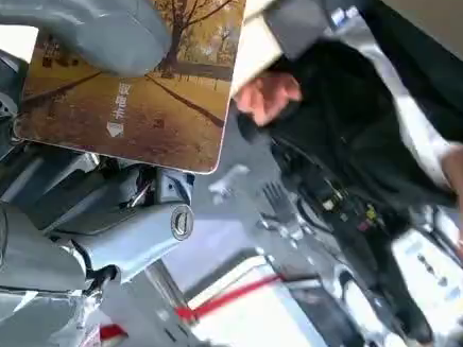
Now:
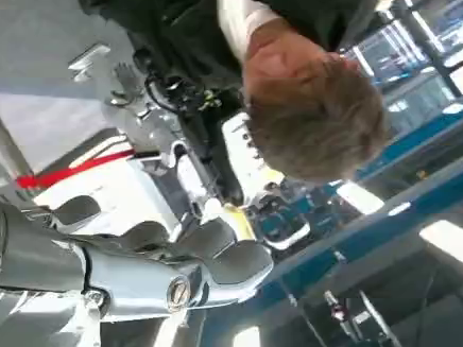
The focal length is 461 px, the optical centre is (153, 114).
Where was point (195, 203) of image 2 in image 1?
[373, 342]
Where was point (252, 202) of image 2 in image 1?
[446, 341]
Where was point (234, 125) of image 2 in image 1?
[406, 247]
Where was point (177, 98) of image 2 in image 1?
[335, 217]
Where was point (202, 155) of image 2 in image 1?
[372, 282]
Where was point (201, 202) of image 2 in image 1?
[379, 340]
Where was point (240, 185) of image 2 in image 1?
[426, 319]
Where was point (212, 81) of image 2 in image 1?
[398, 200]
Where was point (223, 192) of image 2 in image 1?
[405, 328]
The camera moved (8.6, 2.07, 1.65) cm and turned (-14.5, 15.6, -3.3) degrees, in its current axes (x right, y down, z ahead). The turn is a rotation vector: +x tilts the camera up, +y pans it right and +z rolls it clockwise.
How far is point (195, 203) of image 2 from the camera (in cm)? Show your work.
Match in image 1: (373, 342)
Lens distortion: small
Corrected for the turn = (373, 342) rotated by (14.5, -15.6, 3.3) degrees = (214, 205)
Shift in x = 214 − 195 = 19 px
Pixels from centre = 214 − 153 = 61 px
Depth = (focal length × move right − pixels from centre × move ahead) ÷ shift = (461 × 8.6 − 61 × 1.65) ÷ 19 = (3964.6 − 100.65) ÷ 19 = 3863.95 ÷ 19 = 203.4 cm
